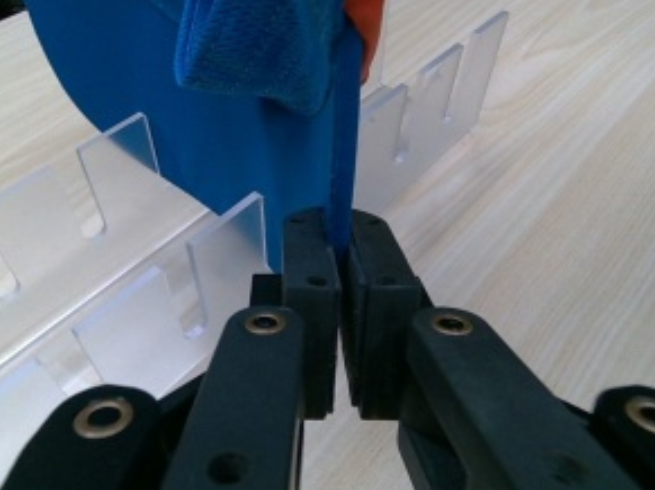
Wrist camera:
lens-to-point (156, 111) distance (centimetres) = 18.0
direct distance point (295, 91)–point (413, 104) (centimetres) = 11.2
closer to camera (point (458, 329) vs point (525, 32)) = point (458, 329)
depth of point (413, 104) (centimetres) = 20.4
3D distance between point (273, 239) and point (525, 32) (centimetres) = 26.8
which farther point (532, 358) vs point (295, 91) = point (532, 358)
